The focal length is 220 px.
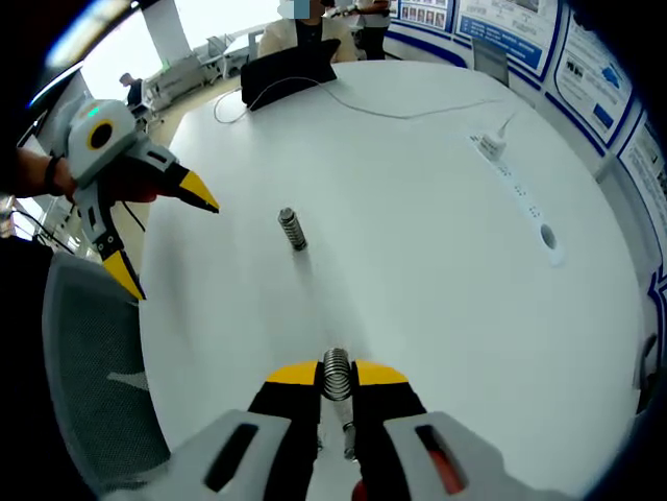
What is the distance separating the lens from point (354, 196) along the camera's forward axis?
248mm

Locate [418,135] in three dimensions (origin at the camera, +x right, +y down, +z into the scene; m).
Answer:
(0.129, -0.198, 0.295)

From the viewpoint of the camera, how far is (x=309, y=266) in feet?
0.711

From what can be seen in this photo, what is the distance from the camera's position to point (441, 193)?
246 mm

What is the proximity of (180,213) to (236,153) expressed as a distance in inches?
5.14

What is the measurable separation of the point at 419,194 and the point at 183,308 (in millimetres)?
311

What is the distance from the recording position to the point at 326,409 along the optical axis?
162 millimetres

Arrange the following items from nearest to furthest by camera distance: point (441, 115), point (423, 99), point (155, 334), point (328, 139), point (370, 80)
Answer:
point (155, 334)
point (328, 139)
point (441, 115)
point (423, 99)
point (370, 80)

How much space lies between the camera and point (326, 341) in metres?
0.187

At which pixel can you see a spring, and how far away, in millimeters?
[336, 374], 101 millimeters

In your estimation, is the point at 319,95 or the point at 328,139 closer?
the point at 328,139

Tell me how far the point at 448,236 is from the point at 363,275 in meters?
0.108

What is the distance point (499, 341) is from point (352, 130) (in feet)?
1.142

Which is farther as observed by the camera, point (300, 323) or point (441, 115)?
point (441, 115)

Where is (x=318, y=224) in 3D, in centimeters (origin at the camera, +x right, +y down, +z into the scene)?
(-2.1, -3.7, 23.5)

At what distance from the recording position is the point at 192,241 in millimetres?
239

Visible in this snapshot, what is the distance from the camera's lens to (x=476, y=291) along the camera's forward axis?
195 millimetres

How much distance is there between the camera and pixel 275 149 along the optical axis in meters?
0.295
